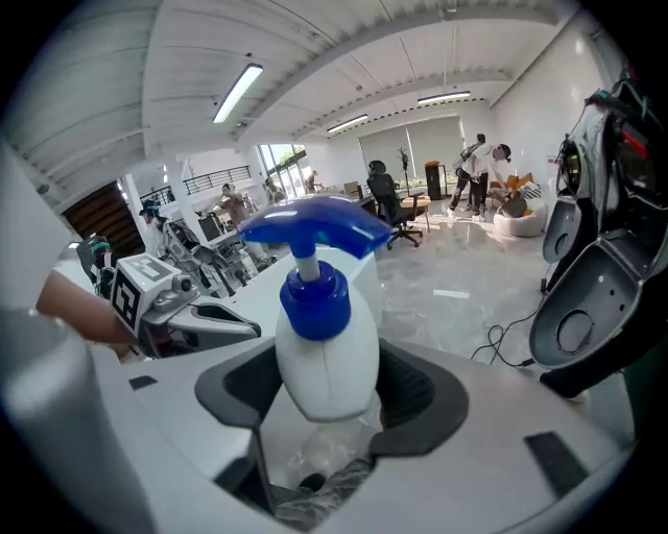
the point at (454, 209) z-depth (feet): 8.9
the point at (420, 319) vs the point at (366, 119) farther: point at (366, 119)
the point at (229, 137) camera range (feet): 8.5
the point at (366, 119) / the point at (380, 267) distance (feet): 16.9
